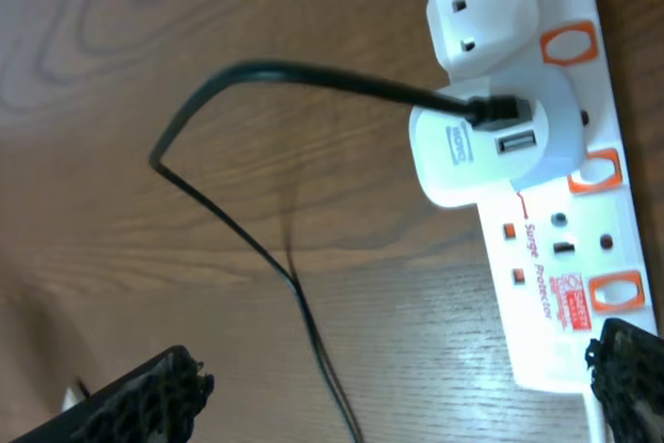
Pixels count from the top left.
teleop check: sideways distance from claw to the white elongated power-strip socket @ (561, 229) (inches)? Answer: Right 3.2 inches.
Along the approach axis only, how far from the fingertips to the white elongated power-strip socket @ (561, 229) (inches)? Answer: 3.6 inches.
